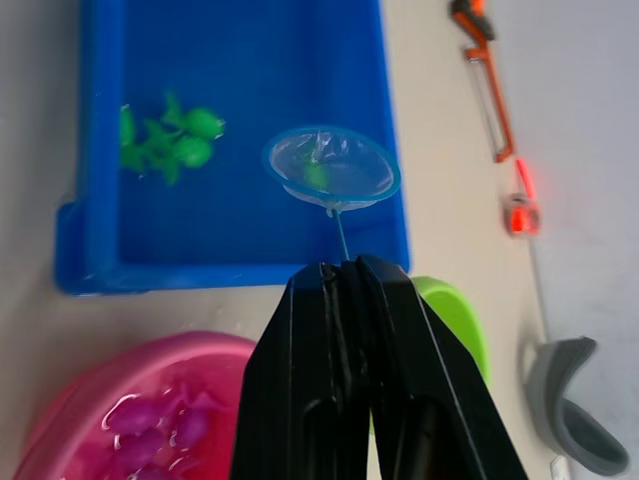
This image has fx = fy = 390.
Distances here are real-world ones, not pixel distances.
the spot at (162,153) to the spot at (358,265) dist:
17.2 centimeters.
closer one (the spot at (162,153), the spot at (412,320)):
The spot at (412,320).
the spot at (206,393) camera range:
19.9 centimeters.
viewer distance to the spot at (160,129):
21.7 centimeters.
the spot at (358,265) distance from lens:
8.5 centimeters.
